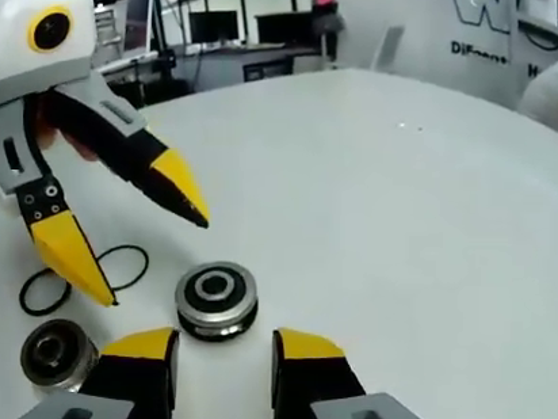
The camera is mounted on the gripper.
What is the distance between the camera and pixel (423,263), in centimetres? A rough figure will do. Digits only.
18
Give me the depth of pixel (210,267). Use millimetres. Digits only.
150
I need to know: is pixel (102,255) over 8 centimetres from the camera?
yes
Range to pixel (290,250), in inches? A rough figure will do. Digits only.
8
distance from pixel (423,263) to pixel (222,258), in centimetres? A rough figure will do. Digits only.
14
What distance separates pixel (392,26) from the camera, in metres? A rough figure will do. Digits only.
1.42
